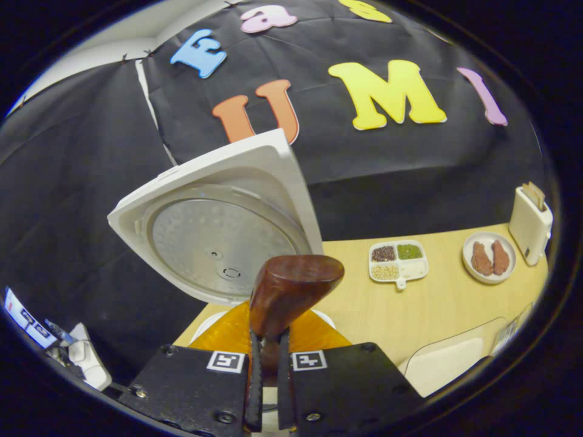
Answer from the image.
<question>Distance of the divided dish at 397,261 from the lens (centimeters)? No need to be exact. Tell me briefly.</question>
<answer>The range from the camera to the divided dish at 397,261 is 46cm.</answer>
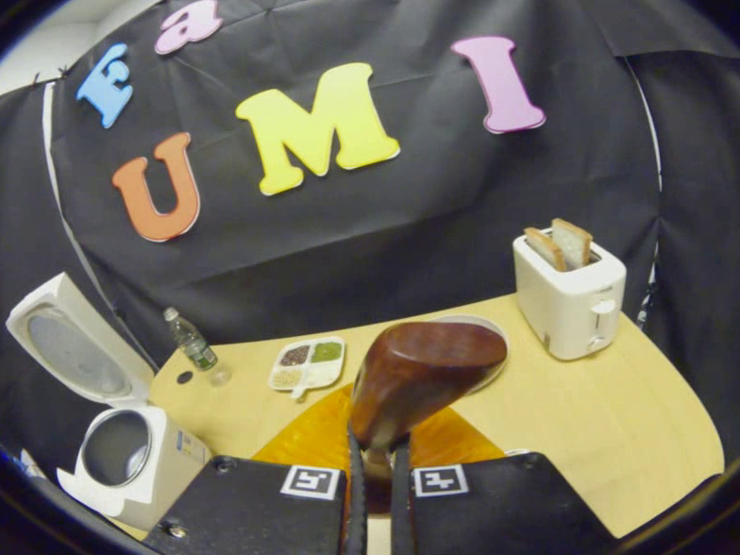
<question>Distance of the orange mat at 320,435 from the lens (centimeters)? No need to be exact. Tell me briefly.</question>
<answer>The range from the camera to the orange mat at 320,435 is 10cm.</answer>
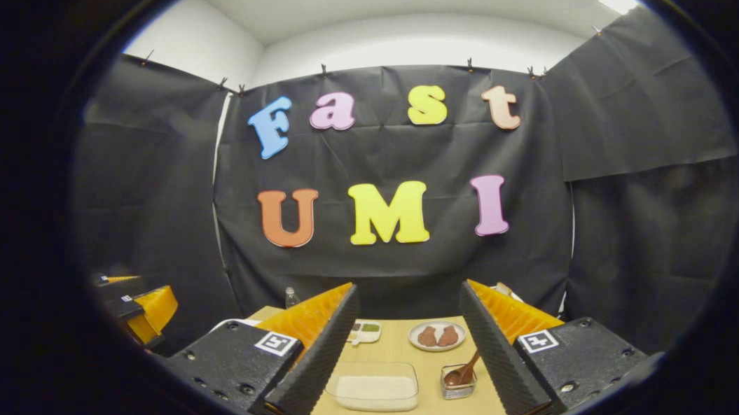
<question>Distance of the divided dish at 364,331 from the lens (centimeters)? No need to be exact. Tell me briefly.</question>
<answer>The range from the camera to the divided dish at 364,331 is 75cm.</answer>
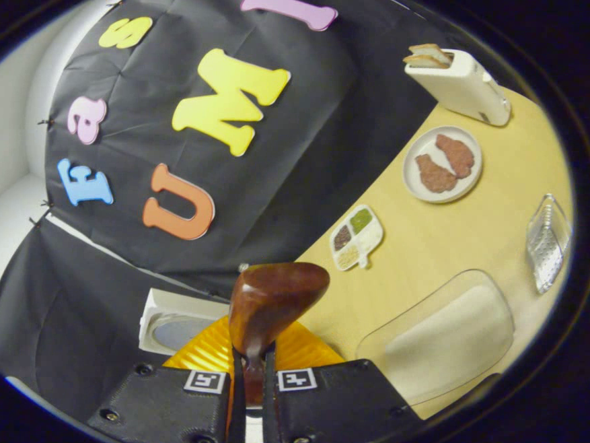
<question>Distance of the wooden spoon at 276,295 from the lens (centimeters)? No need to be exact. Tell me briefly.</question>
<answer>The range from the camera to the wooden spoon at 276,295 is 7cm.</answer>
